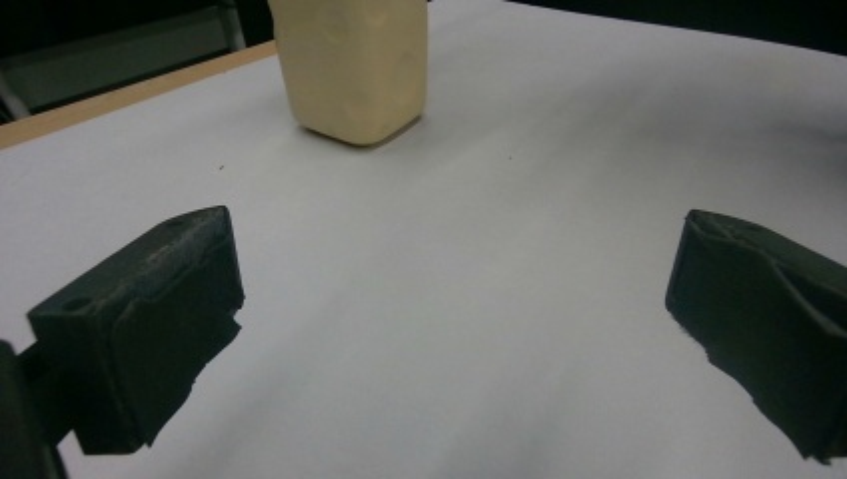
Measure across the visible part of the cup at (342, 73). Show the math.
True size ~ 9.8 cm
Edge pixels: (282, 73), (426, 73)
Size in pixels = 426 - 282 = 144 px
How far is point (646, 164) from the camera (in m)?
0.292
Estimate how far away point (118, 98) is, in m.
0.410
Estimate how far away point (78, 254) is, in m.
0.223
